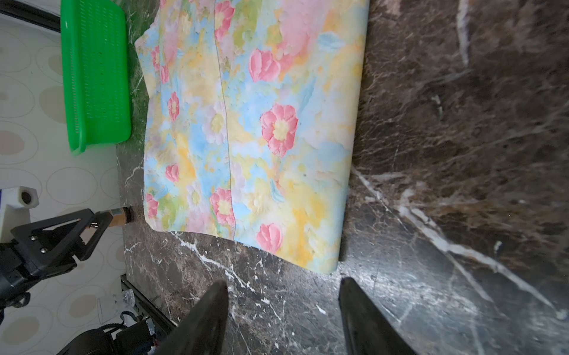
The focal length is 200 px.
Q: From this vantage point, how far off is the spot at pixel <377, 198> in centimeters?
A: About 14.5 centimetres
Q: am i right that the spot at pixel <436, 65> is further from camera than the spot at pixel <220, 296>
Yes or no?
A: Yes
Q: Estimate the distance from the camera to the spot at pixel <463, 217>. (in centimeters)
A: About 11.5 centimetres
Q: Is the camera closer to the spot at pixel <351, 298> than to the spot at pixel <337, 112>? Yes or no?
A: Yes
